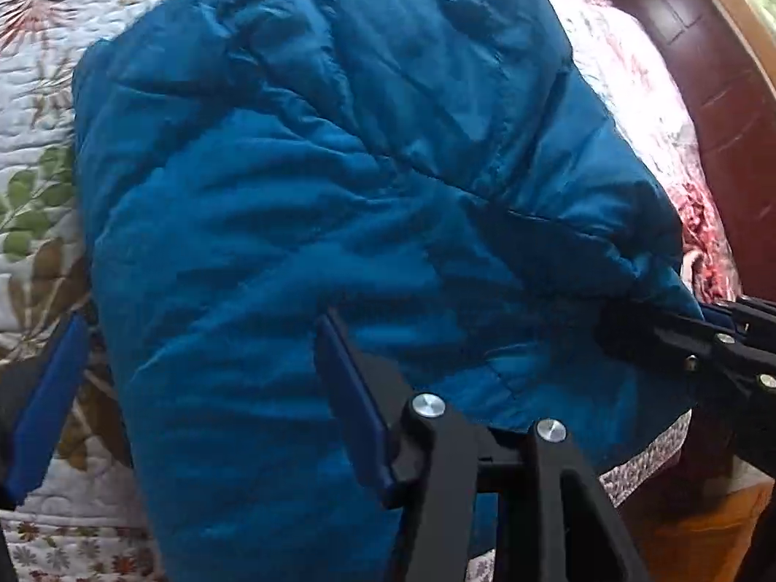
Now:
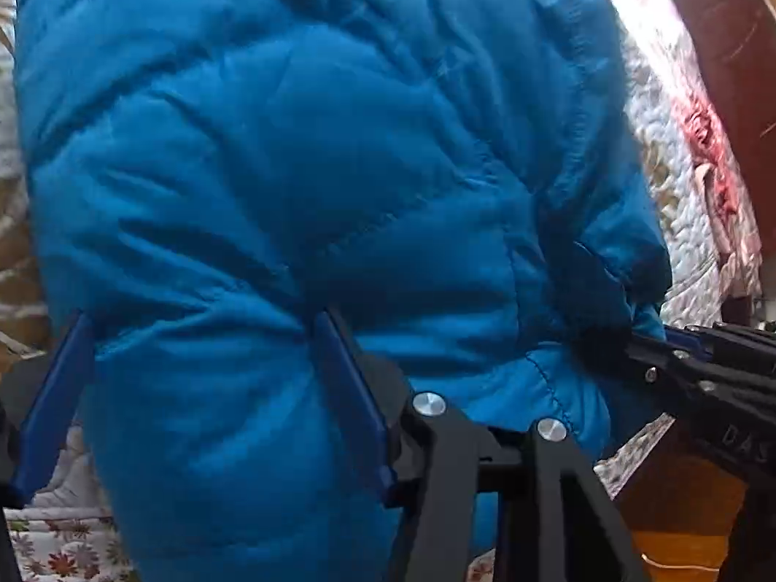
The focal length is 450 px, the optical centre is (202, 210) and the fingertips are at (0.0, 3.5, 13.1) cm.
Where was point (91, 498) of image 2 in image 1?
[143, 507]
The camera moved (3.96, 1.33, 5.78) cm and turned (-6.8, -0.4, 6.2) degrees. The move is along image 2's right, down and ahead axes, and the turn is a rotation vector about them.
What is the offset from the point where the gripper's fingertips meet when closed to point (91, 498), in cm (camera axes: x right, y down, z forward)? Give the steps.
Match in image 1: (143, 507)
Lens distortion: too large to triangulate
Estimated depth ≈ 15.8 cm
Right of the camera ≈ -4.7 cm
Down from the camera ≈ 12.2 cm
From the fingertips = (right, down, depth) - fingertips = (-4.7, 12.2, 15.8) - (0.0, 3.5, 13.1) = (-4.7, 8.7, 2.7) cm
Would the fingertips close on that exact spot? no
